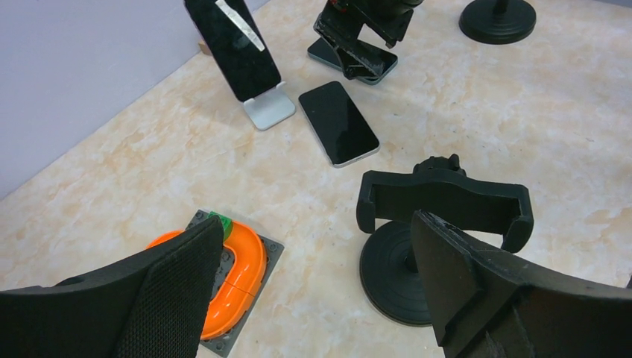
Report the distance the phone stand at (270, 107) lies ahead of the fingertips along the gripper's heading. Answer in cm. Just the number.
32.1
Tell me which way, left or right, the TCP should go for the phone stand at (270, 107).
left
